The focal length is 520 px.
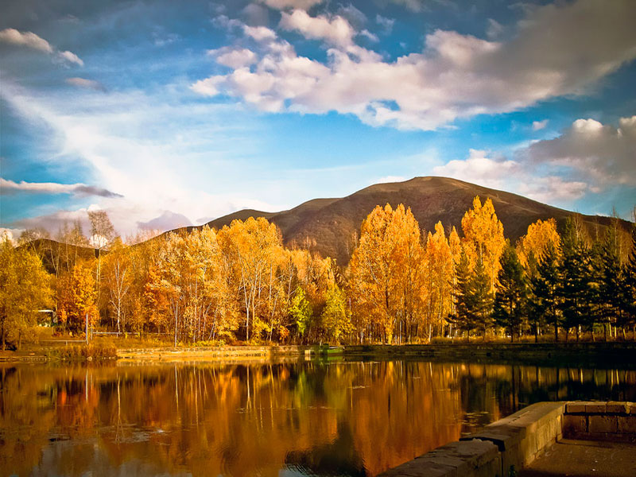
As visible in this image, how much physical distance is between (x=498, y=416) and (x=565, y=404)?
560 cm

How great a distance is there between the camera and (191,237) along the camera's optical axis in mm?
57219

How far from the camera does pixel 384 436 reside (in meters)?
15.1

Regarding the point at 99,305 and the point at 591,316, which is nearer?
the point at 591,316

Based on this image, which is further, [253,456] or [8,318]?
[8,318]

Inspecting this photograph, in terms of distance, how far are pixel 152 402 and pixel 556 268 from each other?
38.1 meters

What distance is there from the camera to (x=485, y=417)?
56.9 ft

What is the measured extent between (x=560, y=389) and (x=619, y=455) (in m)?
14.2

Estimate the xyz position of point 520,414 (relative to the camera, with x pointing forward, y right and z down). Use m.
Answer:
(11.29, 4.42, 3.85)

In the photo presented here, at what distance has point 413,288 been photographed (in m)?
53.2

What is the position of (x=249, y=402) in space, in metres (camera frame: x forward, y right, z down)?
(22.23, -2.96, 7.06)

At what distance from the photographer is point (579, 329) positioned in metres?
52.5

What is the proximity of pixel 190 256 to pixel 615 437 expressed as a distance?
48661mm

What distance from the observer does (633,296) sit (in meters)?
42.8

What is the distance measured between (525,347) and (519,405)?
27.3 meters

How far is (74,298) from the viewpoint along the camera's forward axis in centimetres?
5844

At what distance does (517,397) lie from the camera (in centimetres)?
2139

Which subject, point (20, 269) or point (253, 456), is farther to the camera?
point (20, 269)

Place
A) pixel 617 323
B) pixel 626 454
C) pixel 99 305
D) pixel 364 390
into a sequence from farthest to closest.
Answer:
pixel 99 305 > pixel 617 323 > pixel 364 390 > pixel 626 454

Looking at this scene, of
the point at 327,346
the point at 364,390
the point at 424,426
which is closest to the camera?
the point at 424,426

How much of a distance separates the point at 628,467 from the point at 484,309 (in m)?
43.1

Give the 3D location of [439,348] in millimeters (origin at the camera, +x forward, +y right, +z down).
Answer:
(48438, 11364, 10320)

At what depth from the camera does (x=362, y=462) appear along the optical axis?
41.3ft
